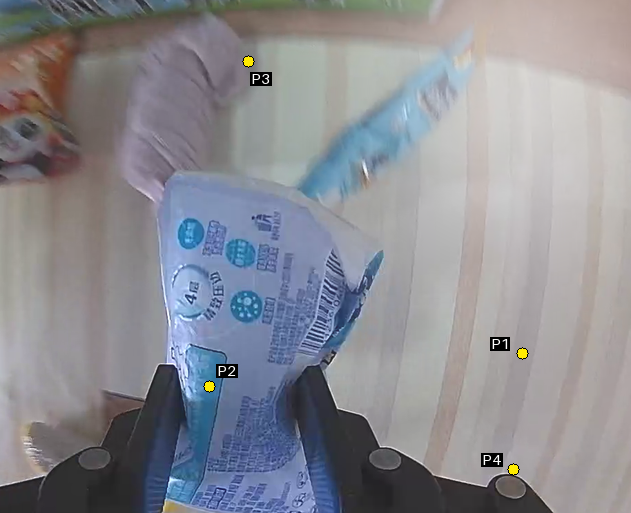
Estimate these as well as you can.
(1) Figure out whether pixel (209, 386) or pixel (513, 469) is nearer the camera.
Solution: pixel (209, 386)
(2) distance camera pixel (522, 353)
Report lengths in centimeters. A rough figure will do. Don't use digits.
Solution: twenty-two centimetres
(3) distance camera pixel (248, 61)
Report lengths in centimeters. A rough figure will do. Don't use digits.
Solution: twenty-two centimetres
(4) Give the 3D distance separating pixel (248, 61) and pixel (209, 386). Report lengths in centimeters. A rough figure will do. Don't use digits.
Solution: nineteen centimetres
